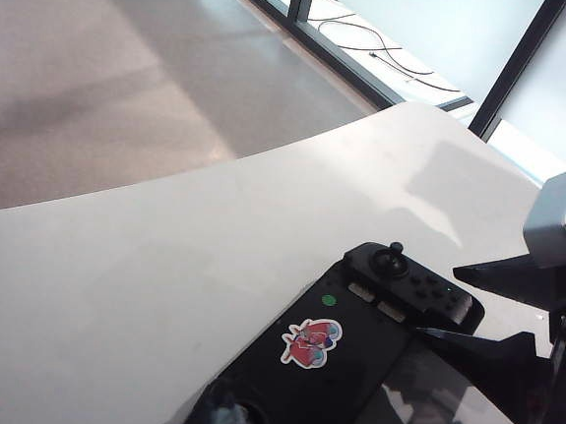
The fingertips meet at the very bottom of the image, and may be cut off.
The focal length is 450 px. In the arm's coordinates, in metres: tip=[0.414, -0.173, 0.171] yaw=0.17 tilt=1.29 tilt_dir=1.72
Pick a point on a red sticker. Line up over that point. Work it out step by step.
Red sticker: at (311, 338)
Where the gripper would land: below the picture
Offset right in the picture ≈ 0.058 m
Offset up in the picture ≈ 0.123 m
Picture right, in the arm's axes = (cos(yaw), sin(yaw)) = (cos(0.17), sin(0.17)) = (0.986, 0.169)
Picture up, in the arm's axes = (-sin(yaw), cos(yaw)) = (-0.169, 0.986)
Move = offset right × picture right + offset up × picture up = 0.058 × (0.986, 0.169) + 0.123 × (-0.169, 0.986) = (0.036, 0.131) m
Target = tip + move = (0.414, -0.173) + (0.036, 0.131) = (0.450, -0.042) m
Length of the move = √(0.036² + 0.131²) = 0.136 m
Lined up before the move (within 0.02 m)? 0.136 ≥ 0.02, so no
